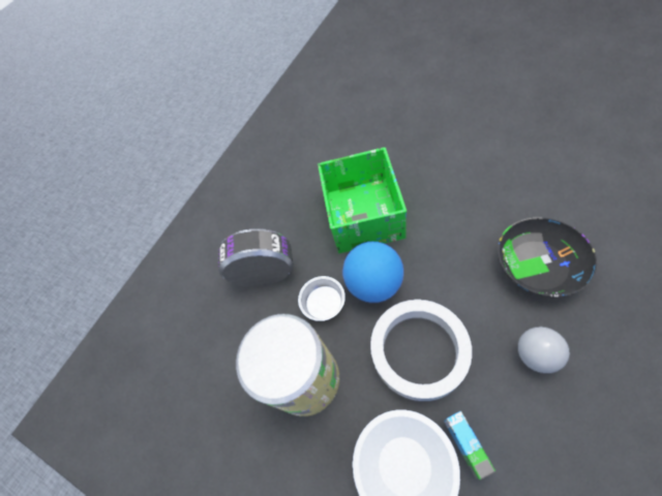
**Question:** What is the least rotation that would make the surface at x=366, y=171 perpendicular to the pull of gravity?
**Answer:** 90 deg

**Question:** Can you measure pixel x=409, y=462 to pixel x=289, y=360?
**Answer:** 15.6 cm

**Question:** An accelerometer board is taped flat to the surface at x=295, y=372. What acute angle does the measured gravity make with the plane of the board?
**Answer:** 90 deg

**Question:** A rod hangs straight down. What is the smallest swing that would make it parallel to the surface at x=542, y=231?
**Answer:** 41 deg

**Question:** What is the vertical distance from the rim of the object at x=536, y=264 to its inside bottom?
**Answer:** 2.4 cm

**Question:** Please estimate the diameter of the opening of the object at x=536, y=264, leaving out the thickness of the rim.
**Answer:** 9.4 cm

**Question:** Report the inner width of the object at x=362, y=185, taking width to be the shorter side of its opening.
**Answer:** 8.3 cm

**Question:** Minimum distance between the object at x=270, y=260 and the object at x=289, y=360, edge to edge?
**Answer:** 8.3 cm

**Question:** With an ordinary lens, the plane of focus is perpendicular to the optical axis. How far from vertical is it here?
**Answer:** 59 deg

